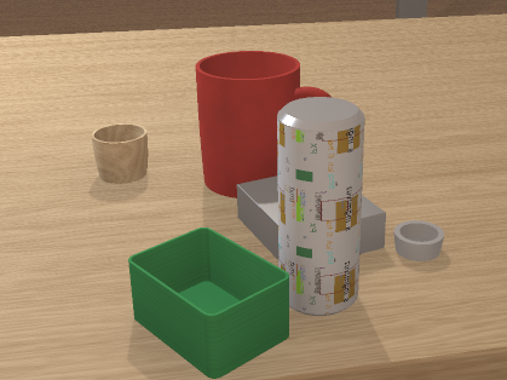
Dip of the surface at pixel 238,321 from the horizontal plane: 90°
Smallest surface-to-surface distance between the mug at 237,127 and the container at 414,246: 9.7 centimetres
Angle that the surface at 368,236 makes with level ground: 90°
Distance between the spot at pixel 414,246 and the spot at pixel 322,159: 14.0 centimetres
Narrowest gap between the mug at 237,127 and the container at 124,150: 5.0 centimetres
